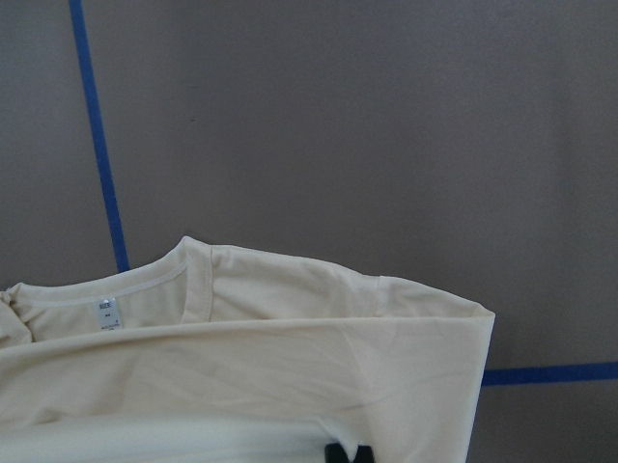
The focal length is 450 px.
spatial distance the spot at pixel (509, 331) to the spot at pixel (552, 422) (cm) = 5.8
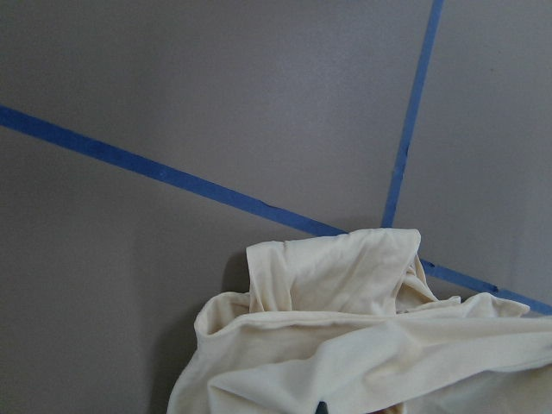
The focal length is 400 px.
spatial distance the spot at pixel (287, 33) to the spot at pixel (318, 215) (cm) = 12.6
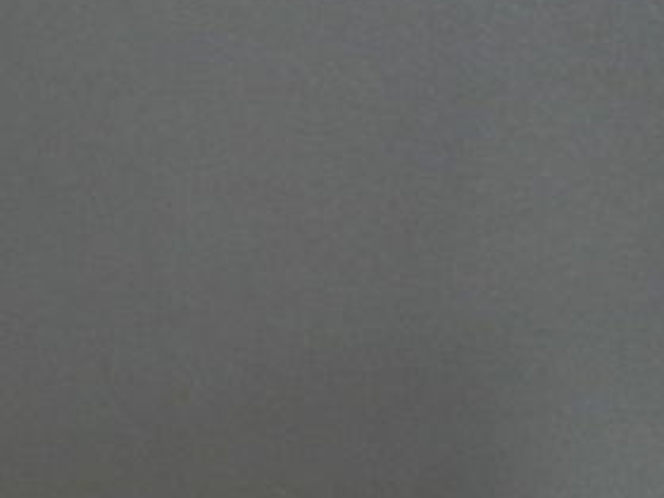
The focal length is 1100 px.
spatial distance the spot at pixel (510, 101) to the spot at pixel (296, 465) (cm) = 7.6
